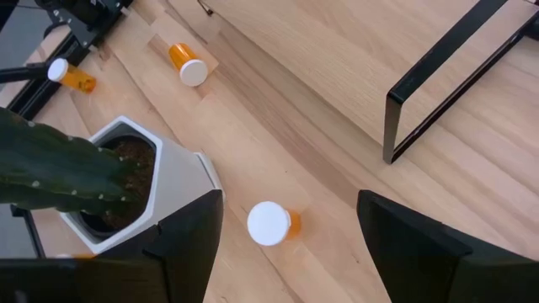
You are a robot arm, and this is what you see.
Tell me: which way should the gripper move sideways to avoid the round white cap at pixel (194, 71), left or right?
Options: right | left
right

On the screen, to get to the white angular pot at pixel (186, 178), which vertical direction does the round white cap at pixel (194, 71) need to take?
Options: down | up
down

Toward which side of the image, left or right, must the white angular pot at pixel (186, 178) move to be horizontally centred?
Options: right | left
right

